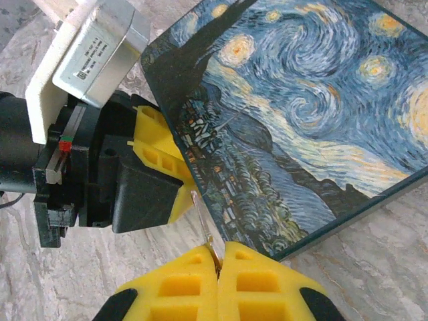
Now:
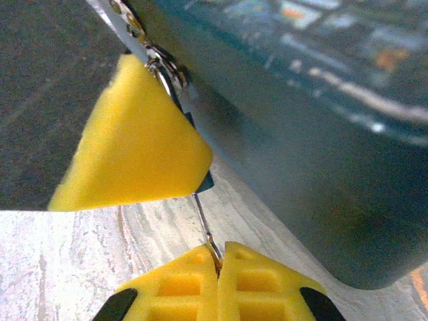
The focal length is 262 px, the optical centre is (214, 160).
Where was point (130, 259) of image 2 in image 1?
[153, 251]
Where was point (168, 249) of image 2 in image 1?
[175, 245]
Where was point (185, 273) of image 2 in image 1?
moved
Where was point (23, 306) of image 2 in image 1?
[92, 279]
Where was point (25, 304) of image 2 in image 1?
[94, 278]
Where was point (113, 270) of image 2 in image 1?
[144, 257]
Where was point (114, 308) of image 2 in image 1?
on the gripper
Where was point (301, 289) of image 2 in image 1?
on the gripper
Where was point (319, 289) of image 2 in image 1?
on the gripper
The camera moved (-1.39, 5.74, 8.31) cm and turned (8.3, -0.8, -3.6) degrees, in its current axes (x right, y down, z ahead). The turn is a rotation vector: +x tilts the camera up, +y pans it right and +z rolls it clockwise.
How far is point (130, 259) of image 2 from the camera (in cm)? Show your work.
Match in image 1: (153, 251)
Lens distortion: small
With the camera's turn undone = (153, 251) rotated by (-8.3, 0.8, 3.6) degrees = (146, 291)
Parallax in y = 291 − 259 = 32 px
Pixels from centre = 291 − 160 = 131 px
Depth = (focal length × move down − pixels from centre × move ahead) / parallax = (262 × 5.74 − 131 × 8.31) / 32 = (1503.88 − 1088.61) / 32 = 415.27 / 32 = 13.0 cm
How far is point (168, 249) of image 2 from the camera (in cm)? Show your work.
Match in image 1: (175, 245)
Lens distortion: small
With the camera's turn undone = (175, 245) rotated by (-8.3, 0.8, 3.6) degrees = (170, 286)
Parallax in y = 286 − 249 = 37 px
Pixels from centre = 286 − 160 = 126 px
Depth = (focal length × move down − pixels from centre × move ahead) / parallax = (262 × 5.74 − 126 × 8.31) / 37 = (1503.88 − 1047.06) / 37 = 456.82 / 37 = 12.3 cm
